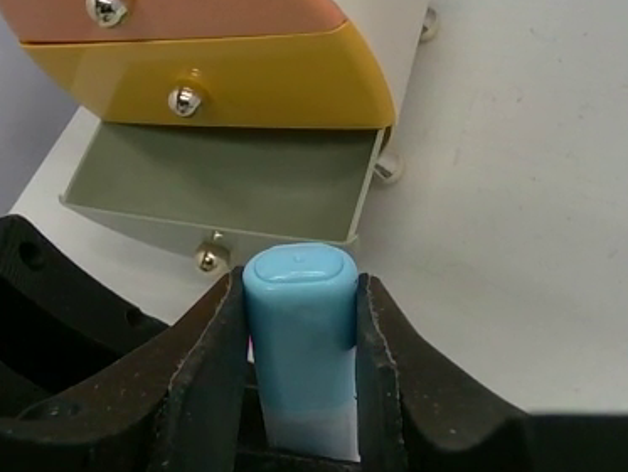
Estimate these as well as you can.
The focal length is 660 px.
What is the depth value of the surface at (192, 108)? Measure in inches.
14.7

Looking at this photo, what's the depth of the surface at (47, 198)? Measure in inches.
23.5

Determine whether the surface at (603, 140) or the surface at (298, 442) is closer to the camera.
surface at (298, 442)

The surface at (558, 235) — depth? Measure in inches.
15.8

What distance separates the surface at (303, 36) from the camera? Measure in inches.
12.1

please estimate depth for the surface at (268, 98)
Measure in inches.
14.4

